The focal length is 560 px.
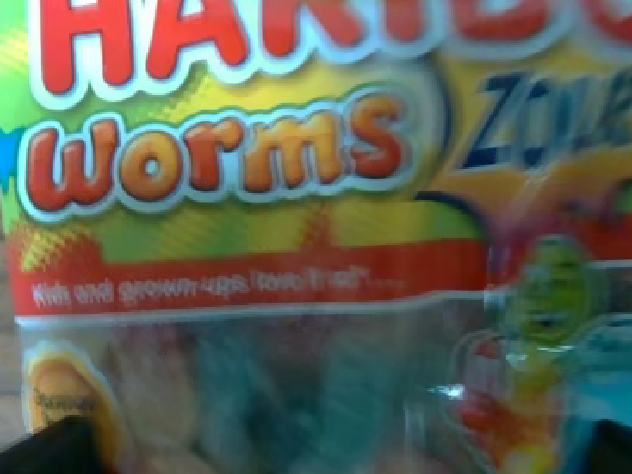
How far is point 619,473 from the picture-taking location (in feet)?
0.255

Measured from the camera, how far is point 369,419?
3.62 inches

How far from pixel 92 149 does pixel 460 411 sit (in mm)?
74

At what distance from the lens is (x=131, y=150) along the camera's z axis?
92 millimetres

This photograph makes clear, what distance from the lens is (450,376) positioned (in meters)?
0.091

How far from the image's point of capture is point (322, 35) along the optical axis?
93mm

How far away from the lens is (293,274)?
0.092m

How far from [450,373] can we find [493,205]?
0.029 m

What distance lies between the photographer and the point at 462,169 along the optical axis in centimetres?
9.1

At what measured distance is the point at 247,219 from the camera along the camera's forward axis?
9.2 centimetres

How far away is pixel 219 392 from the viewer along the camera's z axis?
93mm

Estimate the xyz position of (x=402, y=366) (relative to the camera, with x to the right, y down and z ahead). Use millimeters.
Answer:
(14, 21, 91)

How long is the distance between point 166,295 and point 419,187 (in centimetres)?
4.5

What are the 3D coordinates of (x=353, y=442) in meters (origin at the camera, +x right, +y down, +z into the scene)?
(0.006, 0.034, 0.092)

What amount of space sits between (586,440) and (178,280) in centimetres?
7.2

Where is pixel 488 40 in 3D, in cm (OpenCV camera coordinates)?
(2.9, -3.2, 9.2)
